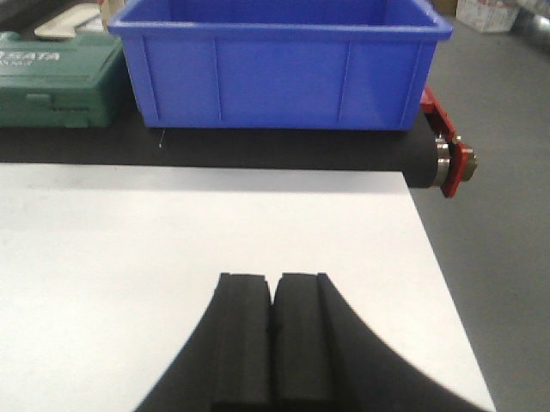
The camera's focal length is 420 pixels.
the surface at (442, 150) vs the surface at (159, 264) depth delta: 0.171 metres.
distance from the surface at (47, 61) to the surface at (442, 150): 0.674 metres.
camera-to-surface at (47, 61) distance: 0.727 metres.
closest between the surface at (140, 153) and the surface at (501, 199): The surface at (140, 153).
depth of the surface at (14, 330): 0.448 metres.
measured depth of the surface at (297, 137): 0.700 metres.
